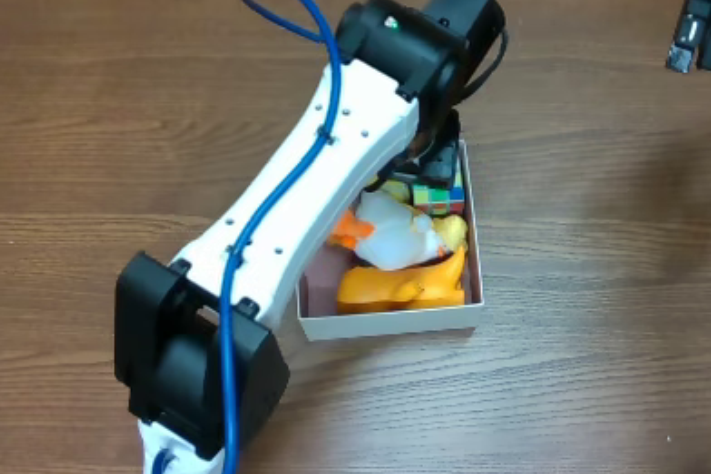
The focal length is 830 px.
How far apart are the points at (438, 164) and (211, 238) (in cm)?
28.3
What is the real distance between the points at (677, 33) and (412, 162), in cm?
25.9
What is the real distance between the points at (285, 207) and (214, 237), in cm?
4.4
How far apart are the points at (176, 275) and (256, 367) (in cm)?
6.9
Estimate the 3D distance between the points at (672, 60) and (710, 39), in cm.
3.8
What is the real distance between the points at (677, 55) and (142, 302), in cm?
50.4
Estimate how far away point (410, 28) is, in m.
0.54
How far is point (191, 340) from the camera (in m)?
0.51
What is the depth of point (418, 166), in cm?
71.6
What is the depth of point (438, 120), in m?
0.59
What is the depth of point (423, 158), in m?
0.72
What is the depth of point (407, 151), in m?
0.67
